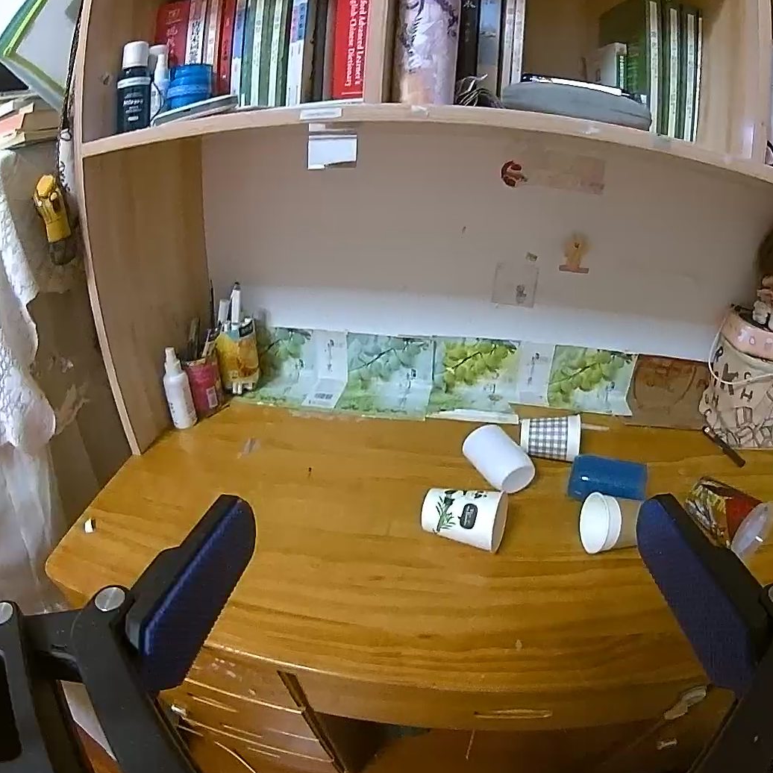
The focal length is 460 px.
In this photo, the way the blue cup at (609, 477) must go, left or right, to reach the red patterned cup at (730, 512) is right.
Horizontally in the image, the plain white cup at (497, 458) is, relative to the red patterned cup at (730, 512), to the left.
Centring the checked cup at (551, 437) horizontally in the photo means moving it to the left.
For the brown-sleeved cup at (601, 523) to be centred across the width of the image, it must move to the left.
